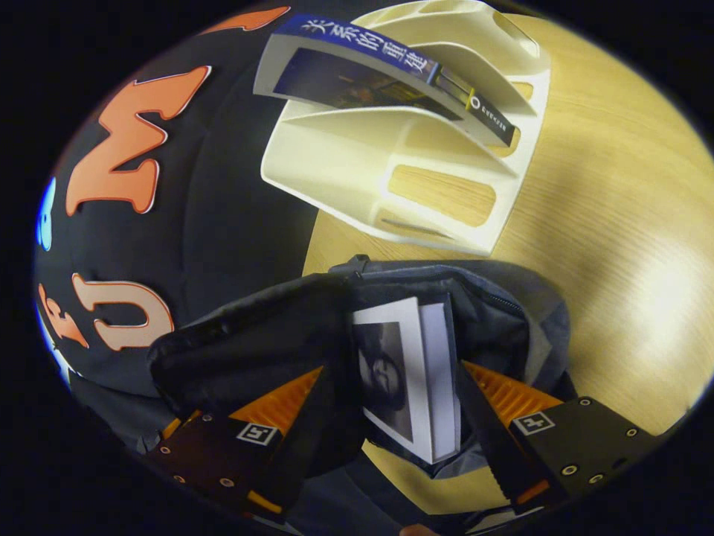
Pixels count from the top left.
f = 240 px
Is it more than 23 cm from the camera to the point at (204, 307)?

Yes.

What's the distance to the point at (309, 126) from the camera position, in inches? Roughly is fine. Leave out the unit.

10

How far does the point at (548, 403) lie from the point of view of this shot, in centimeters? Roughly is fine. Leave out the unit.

6

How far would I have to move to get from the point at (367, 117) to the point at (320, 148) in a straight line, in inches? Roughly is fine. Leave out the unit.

6

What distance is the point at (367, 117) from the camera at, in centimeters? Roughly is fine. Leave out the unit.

15

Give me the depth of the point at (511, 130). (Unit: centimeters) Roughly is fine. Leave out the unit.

15

